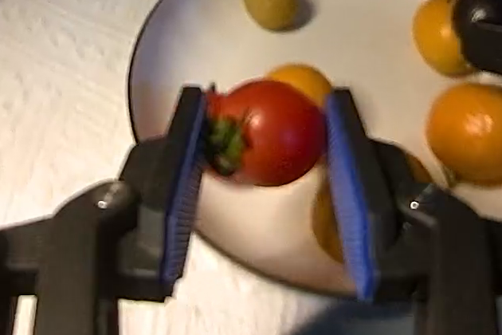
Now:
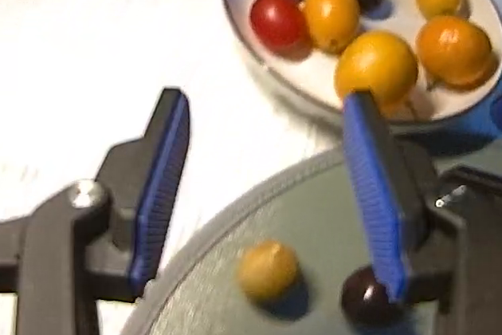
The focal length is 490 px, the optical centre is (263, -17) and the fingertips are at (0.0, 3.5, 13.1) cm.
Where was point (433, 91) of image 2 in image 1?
[456, 187]
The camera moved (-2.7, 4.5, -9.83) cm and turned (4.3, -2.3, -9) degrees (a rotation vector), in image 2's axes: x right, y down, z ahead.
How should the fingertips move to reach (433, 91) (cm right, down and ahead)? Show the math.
Same point in image 1: (456, 187)
Lens distortion: too large to triangulate
Depth ≈ 26.4 cm
Right of the camera ≈ 9.8 cm
Down from the camera ≈ 6.2 cm
From the fingertips = (right, down, depth) - fingertips = (9.8, 6.2, 26.4) - (0.0, 3.5, 13.1) = (9.8, 2.7, 13.3) cm
Between the fingers? no
